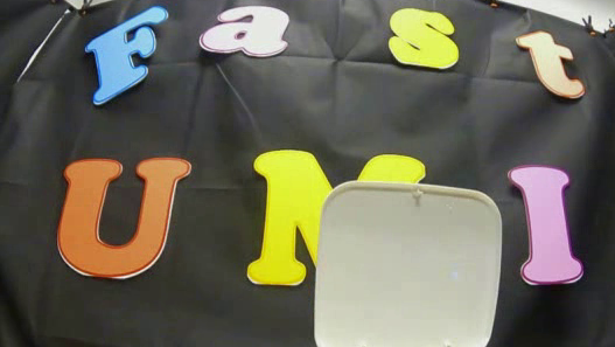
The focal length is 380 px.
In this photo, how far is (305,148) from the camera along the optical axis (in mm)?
806

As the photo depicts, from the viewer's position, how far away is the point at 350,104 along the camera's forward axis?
0.854m

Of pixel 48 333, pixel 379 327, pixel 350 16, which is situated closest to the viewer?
pixel 379 327

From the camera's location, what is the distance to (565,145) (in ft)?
2.486

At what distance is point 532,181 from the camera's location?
0.744 meters

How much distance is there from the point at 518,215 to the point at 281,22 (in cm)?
79.5

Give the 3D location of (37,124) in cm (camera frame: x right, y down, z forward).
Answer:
(-67.3, -19.3, 76.3)

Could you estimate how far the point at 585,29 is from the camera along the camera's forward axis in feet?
2.778

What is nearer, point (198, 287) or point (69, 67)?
point (198, 287)

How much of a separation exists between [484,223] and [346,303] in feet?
0.553

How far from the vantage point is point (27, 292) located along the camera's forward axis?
604mm

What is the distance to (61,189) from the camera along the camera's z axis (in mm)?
737

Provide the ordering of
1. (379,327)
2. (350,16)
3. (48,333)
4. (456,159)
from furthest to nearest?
(350,16), (456,159), (48,333), (379,327)

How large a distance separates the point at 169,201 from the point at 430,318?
1.967ft

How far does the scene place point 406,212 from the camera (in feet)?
1.144

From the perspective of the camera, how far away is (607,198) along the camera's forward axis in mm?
675

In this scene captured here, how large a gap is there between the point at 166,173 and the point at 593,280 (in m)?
0.984

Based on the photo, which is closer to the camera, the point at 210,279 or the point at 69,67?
the point at 210,279

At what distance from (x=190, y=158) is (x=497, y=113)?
73.8cm

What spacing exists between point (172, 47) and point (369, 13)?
20.85 inches

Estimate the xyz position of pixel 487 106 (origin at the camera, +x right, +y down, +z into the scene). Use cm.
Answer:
(44.4, -21.5, 86.1)

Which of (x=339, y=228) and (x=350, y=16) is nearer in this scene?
(x=339, y=228)

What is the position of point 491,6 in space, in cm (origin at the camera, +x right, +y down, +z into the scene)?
(56.6, -66.2, 99.6)
